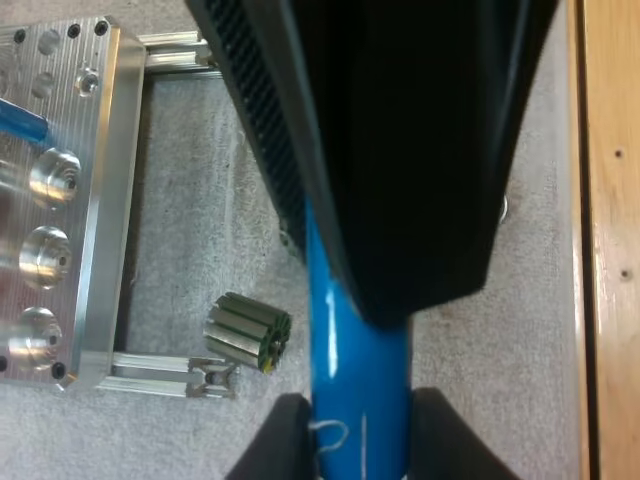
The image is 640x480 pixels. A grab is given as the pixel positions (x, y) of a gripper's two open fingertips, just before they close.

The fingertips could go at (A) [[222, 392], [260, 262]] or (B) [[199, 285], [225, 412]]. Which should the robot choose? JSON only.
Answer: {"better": "A", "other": "slips"}

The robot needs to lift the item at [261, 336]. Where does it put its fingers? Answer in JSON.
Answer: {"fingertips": [[218, 292], [289, 378]]}

